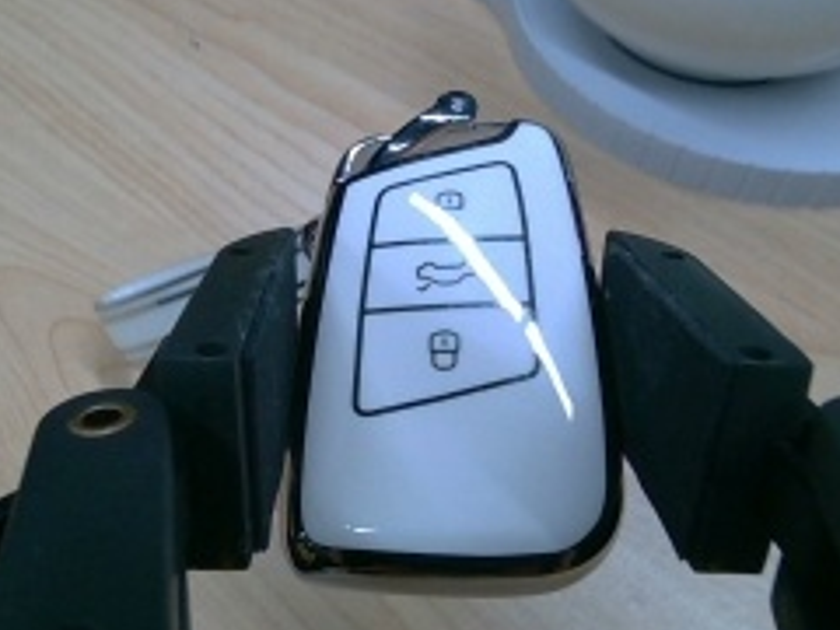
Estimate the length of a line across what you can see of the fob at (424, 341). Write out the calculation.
Actual size ≈ 3.6 cm
Endpoints: (302, 341), (596, 341)
Size in pixels = 596 - 302 = 294 px
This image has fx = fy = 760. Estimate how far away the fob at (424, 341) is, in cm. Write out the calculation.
Depth = focal length × actual size / size in pixels = 760 × 3.6 / 294 = 9.3 cm
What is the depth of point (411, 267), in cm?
9.9
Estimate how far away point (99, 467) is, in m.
0.062
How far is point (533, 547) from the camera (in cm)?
8.0
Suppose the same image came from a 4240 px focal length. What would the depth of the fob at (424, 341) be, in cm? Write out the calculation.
Depth = focal length × actual size / size in pixels = 4240 × 3.6 / 294 = 51.9 cm
